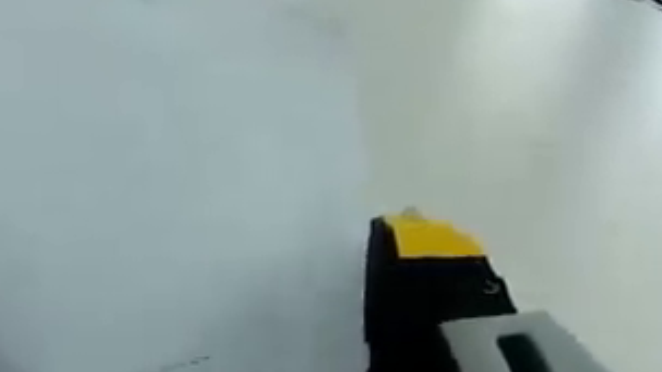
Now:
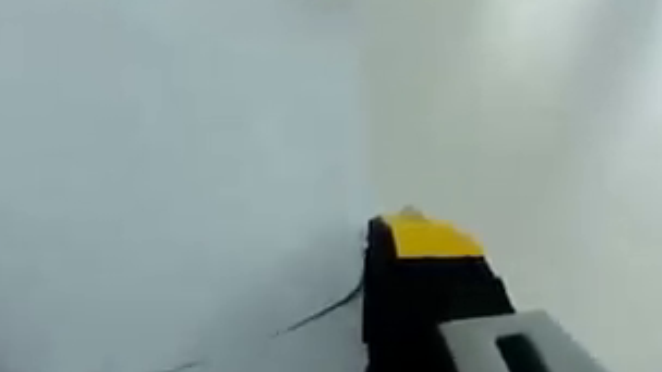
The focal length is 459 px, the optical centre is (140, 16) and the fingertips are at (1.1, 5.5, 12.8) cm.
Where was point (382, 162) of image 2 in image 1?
[369, 185]
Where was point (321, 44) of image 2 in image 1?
[307, 72]
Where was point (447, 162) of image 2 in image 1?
[435, 186]
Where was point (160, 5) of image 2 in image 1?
[156, 24]
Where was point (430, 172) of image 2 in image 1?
[422, 188]
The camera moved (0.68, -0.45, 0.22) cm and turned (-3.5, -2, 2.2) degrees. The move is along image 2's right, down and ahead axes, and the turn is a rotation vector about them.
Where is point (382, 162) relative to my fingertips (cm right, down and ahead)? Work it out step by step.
Same point in image 1: (369, 185)
Lens distortion: too large to triangulate
Estimated depth: about 14.3 cm
Right of the camera: about 8.7 cm
Down from the camera: about 5.3 cm
From the fingertips = (right, down, depth) - fingertips = (8.7, 5.3, 14.3) - (1.1, 5.5, 12.8) = (7.6, -0.2, 1.5) cm
Between the fingers? no
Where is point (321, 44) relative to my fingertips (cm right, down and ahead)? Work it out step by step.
Same point in image 1: (307, 72)
Lens distortion: small
Corrected for the turn = (307, 72) rotated by (3.5, 2, -2.2) degrees = (326, 37)
Disparity in y = 37 - 44 = -7 px, too small to triangulate
Estimated depth: about 21.4 cm
Right of the camera: about 8.9 cm
Down from the camera: about 1.4 cm
From the fingertips = (right, down, depth) - fingertips = (8.9, 1.4, 21.4) - (1.1, 5.5, 12.8) = (7.8, -4.1, 8.6) cm
Between the fingers? no
